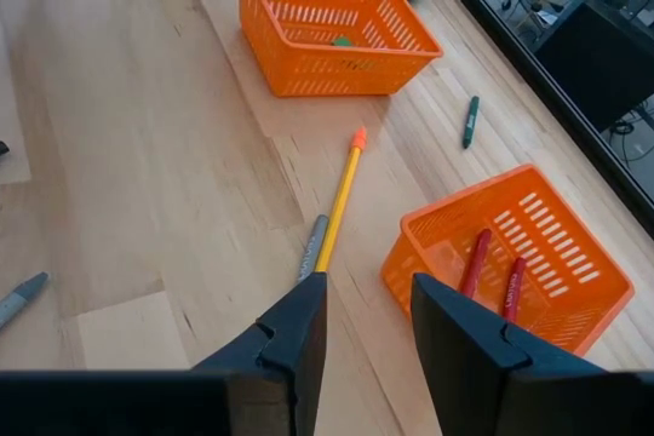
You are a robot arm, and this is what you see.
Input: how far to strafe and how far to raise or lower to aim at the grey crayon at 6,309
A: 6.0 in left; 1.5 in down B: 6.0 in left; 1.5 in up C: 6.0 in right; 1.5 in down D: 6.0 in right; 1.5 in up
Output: A
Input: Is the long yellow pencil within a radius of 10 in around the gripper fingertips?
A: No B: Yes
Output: B
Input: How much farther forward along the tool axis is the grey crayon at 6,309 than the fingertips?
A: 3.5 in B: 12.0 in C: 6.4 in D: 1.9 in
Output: D
